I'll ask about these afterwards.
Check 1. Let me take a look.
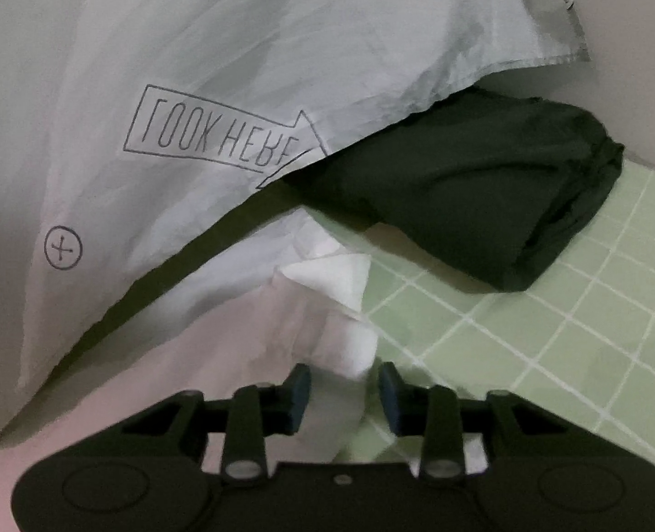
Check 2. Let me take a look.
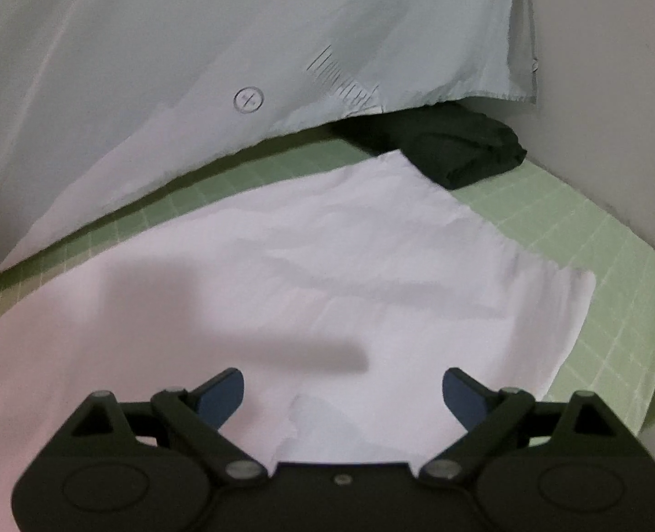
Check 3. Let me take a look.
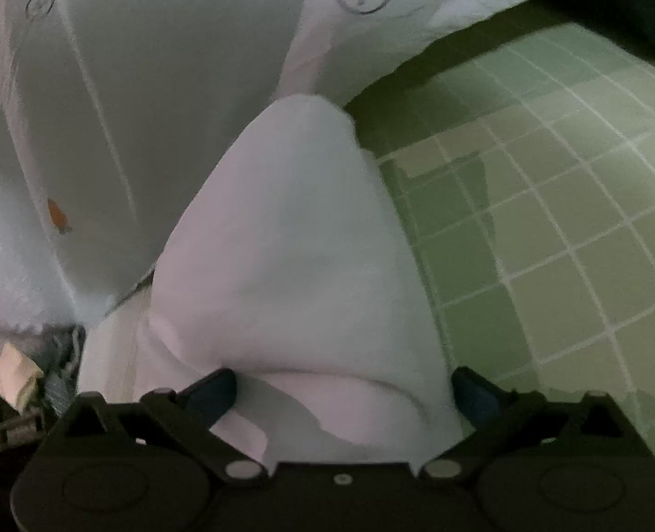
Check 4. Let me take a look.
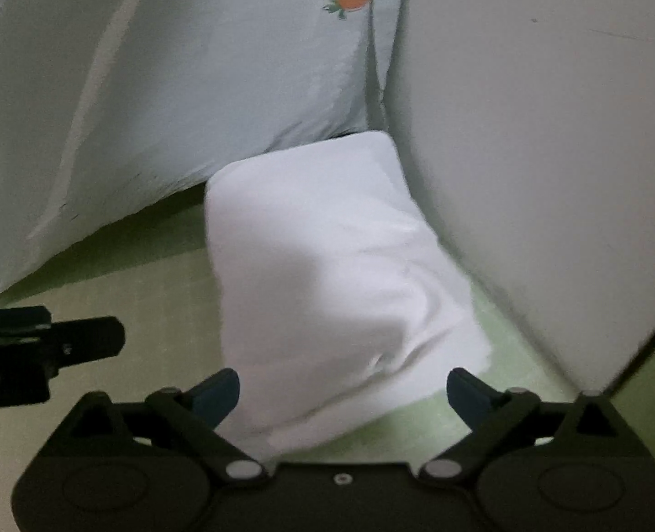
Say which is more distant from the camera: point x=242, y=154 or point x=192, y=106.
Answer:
point x=242, y=154
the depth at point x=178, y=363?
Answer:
33.5 cm
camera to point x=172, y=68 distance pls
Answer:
29.2 cm
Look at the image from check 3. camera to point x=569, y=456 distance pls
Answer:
4.7 cm
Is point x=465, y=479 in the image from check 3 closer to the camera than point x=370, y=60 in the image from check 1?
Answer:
yes
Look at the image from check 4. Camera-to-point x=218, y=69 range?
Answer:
31.3 cm
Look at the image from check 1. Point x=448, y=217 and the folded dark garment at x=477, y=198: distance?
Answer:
2.0 cm
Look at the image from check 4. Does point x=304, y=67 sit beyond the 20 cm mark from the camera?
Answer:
yes
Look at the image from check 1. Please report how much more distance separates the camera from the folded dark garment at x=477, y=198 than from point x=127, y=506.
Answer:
13.6 cm
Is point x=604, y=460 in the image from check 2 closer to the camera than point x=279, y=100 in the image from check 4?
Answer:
yes
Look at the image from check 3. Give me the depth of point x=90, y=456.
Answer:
4.8 cm
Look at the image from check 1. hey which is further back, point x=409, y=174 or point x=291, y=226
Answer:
point x=291, y=226
